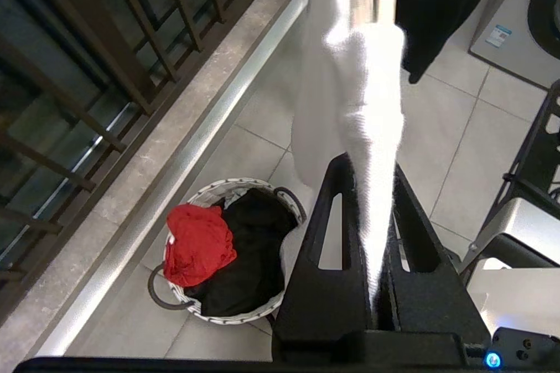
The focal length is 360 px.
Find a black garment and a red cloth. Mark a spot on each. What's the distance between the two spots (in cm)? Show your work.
Black garment: pixel (252, 250), depth ≈ 93.7 cm
Red cloth: pixel (196, 243), depth ≈ 88.4 cm
Difference across the image ≈ 13.0 cm
Depth difference = 93.7 - 88.4 = 5.3 cm
Straight-line distance = sqrt(difference across the image^2 + depth difference^2) = sqrt(13.0^2 + 5.3^2) = 14.0 cm
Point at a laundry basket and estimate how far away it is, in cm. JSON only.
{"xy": [241, 313], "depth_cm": 90.4}
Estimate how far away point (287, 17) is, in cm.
137.3
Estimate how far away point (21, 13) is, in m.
0.639
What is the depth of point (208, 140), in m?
1.267
